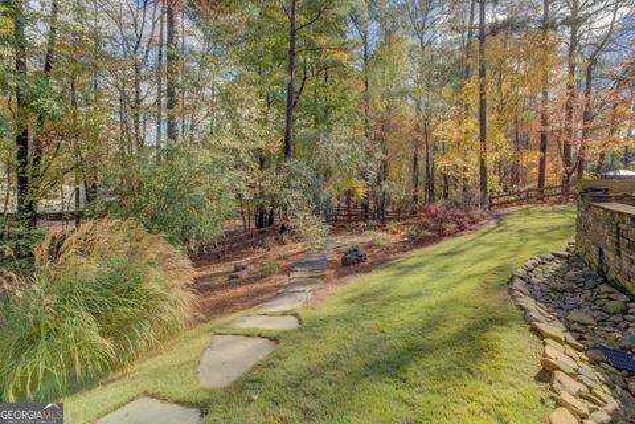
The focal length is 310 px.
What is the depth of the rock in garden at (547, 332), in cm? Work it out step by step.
Opposite edges: (531, 326), (564, 336)
Actual span ~ 32.2 cm
Span in pixels = sqrt((564 - 531)**2 + (336 - 326)**2) = 34 px
Distance = focal length * actual span / span in pixels = 310 * 32.2 / 34 = 293.6 cm
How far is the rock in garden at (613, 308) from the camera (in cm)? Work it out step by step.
Opposite edges: (603, 307), (626, 307)
Actual span ~ 26.9 cm
Span in pixels = 626 - 603 = 23 px
Distance = focal length * actual span / span in pixels = 310 * 26.9 / 23 = 362.6 cm
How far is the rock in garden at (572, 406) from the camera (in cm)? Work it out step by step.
Opposite edges: (556, 395), (589, 415)
Actual span ~ 25.4 cm
Span in pixels = sqrt((589 - 556)**2 + (415 - 395)**2) = 39 px
Distance = focal length * actual span / span in pixels = 310 * 25.4 / 39 = 201.9 cm
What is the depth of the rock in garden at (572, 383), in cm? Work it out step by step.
Opposite edges: (553, 372), (588, 392)
Actual span ~ 28.9 cm
Span in pixels = sqrt((588 - 553)**2 + (392 - 372)**2) = 40 px
Distance = focal length * actual span / span in pixels = 310 * 28.9 / 40 = 224.0 cm
